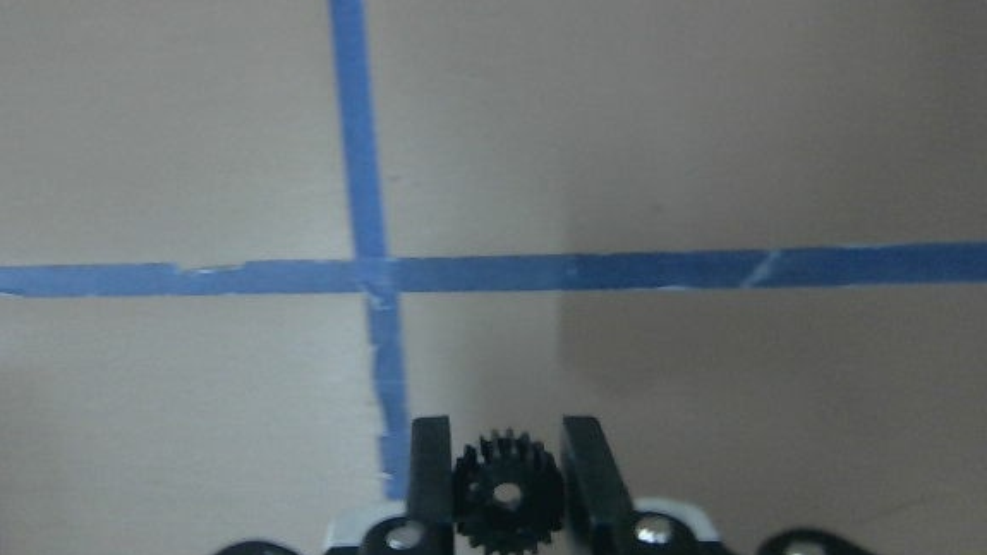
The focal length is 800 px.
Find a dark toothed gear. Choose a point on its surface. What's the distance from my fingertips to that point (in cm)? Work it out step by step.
Where the fingertips would meet: pixel (504, 467), depth ≈ 16.0 cm
Dark toothed gear: pixel (508, 483), depth ≈ 14.9 cm
Ahead = object depth - fingertip depth = 14.9 - 16.0 = -1.1 cm
Right of the fingertips ≈ 0.0 cm
Down from the fingertips ≈ -0.1 cm
Total distance = √(ahead² + right² + down²) = √((-1.1)² + 0.0² + (-0.1)²) = 1.1 cm
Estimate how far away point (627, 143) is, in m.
0.21
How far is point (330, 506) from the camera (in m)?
0.24
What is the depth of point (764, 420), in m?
0.21
